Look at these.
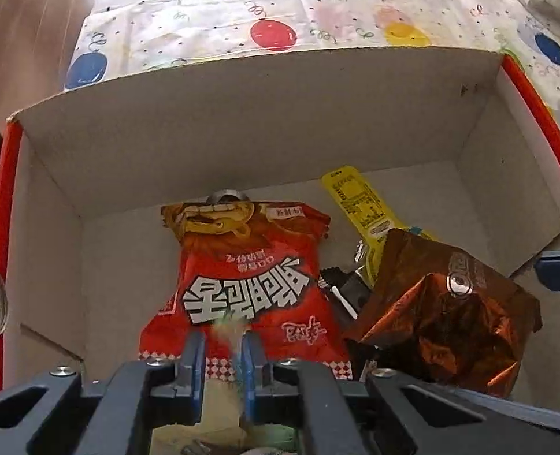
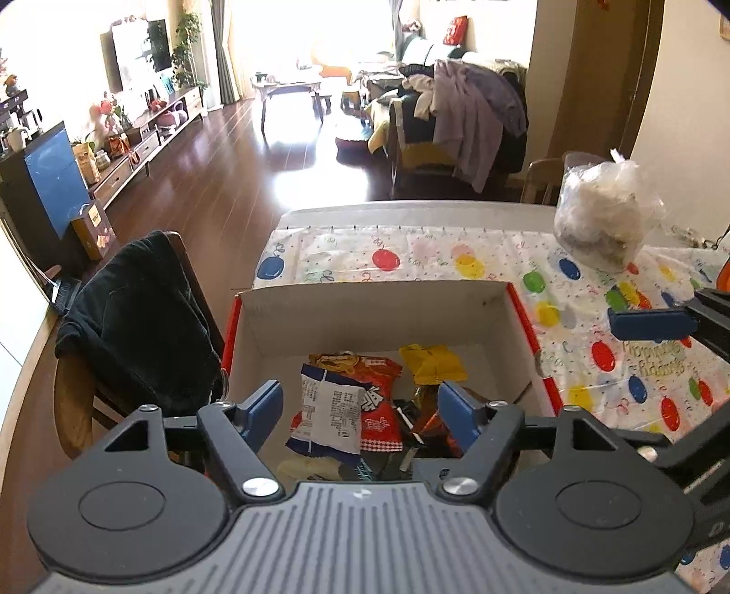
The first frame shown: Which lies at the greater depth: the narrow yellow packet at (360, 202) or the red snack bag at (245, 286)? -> narrow yellow packet
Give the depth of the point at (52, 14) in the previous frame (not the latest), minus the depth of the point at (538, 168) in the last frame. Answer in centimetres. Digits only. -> 83.1
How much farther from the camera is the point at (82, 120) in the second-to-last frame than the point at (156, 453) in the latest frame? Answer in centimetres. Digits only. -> 13.9
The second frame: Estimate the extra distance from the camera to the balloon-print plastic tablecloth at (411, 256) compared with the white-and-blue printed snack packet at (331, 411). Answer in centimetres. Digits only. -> 23.4
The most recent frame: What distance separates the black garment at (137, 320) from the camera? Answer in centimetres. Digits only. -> 47.2
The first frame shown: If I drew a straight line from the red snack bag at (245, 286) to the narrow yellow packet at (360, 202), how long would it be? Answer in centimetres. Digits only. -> 8.7
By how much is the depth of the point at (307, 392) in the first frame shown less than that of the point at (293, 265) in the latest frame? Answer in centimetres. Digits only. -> 41.4
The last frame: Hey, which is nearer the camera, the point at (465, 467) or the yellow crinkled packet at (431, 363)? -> point at (465, 467)
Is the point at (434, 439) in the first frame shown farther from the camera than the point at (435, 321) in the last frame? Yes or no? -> No.
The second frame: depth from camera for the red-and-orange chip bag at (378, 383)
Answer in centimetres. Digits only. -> 32.6
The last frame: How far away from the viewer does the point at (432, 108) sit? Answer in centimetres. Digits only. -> 159.8
